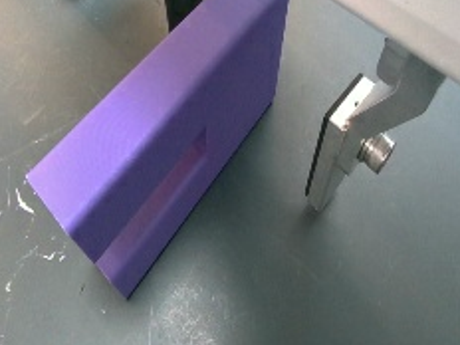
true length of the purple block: 9.8 centimetres
